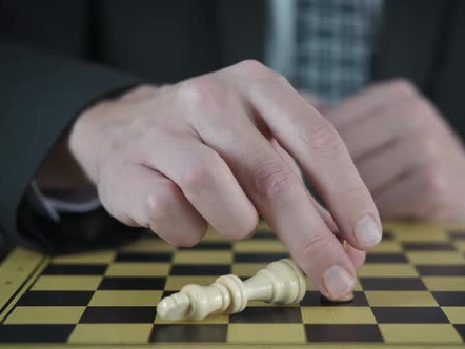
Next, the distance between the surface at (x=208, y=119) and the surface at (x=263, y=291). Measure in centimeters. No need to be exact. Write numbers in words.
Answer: Nine centimetres.
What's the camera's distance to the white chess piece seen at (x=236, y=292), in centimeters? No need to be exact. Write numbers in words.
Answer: Forty-two centimetres.
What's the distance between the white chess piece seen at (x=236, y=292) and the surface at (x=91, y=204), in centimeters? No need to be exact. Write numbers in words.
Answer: Sixteen centimetres.
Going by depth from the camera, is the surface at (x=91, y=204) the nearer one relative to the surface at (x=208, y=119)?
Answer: No.
